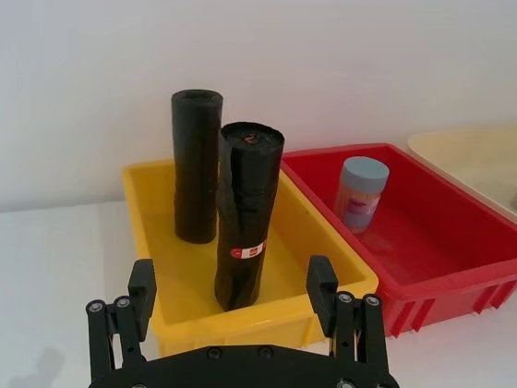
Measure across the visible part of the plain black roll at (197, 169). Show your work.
Real span: about 16.5 cm
Edges: (197, 90), (197, 243)
Span in the image = 243 - 90 = 153 px
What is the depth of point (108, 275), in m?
0.379
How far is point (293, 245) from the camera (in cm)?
40.4
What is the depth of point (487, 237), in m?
0.375
